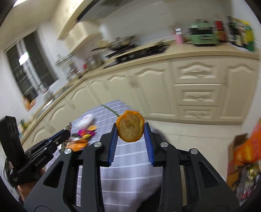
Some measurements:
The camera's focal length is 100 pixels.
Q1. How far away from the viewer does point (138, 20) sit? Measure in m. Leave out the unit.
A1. 0.98

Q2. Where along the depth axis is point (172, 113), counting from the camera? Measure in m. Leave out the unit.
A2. 1.00

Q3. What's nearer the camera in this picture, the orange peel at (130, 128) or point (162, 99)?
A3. orange peel at (130, 128)

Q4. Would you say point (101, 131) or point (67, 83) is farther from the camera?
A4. point (67, 83)

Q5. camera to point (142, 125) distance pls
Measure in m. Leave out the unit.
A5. 0.12

